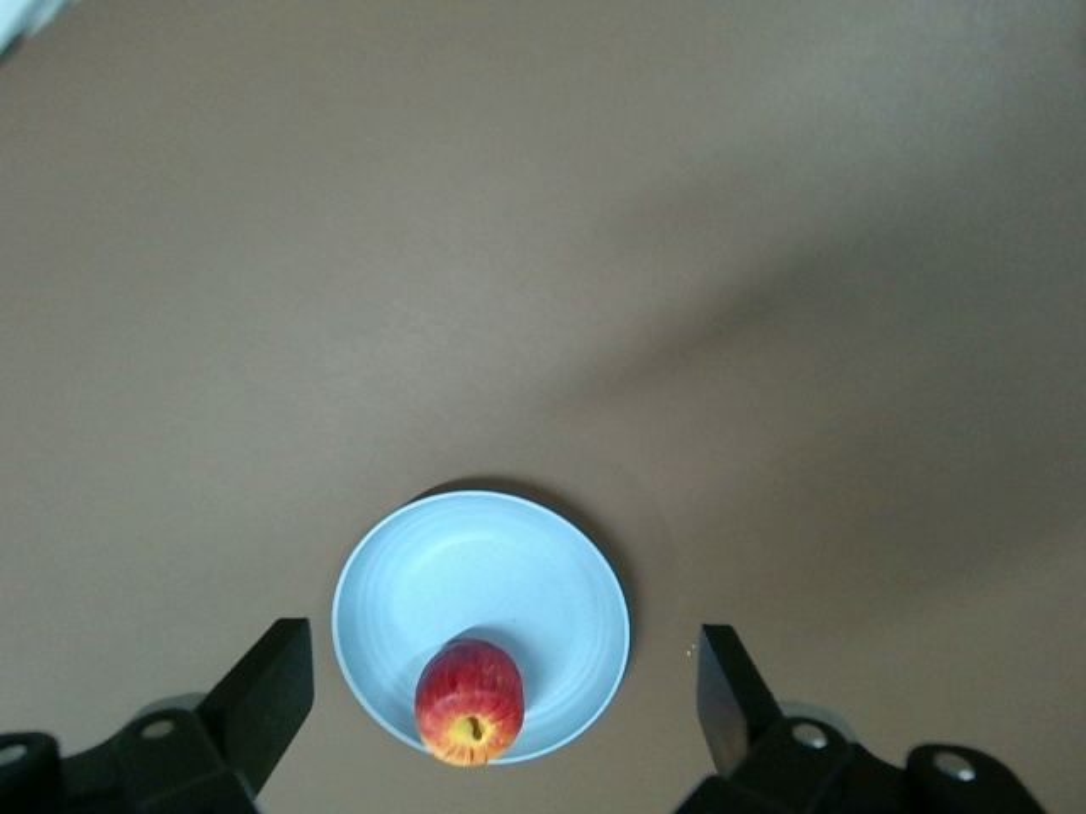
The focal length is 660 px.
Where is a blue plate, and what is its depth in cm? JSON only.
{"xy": [462, 563], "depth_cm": 44.7}
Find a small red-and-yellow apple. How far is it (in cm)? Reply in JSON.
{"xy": [469, 694], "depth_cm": 40.7}
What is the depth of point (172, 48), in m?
0.40
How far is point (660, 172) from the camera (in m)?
0.40
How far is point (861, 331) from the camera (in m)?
0.41
